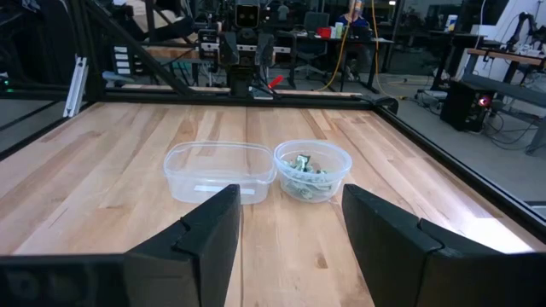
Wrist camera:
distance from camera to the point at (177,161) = 45 cm
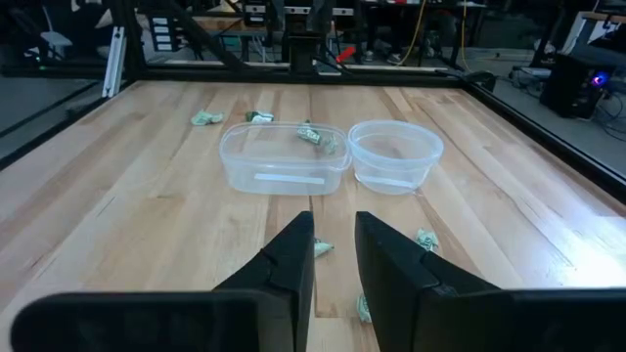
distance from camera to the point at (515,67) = 339 cm
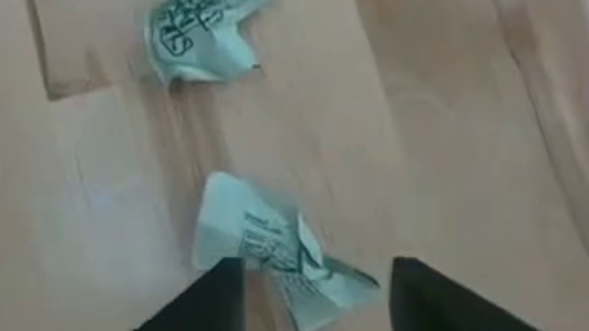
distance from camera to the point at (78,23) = 17 cm
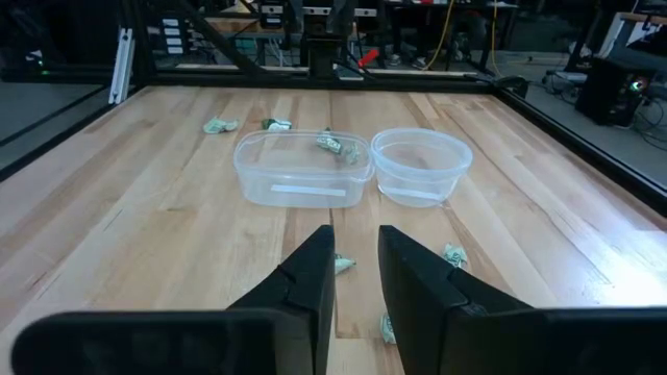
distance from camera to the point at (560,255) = 30 cm
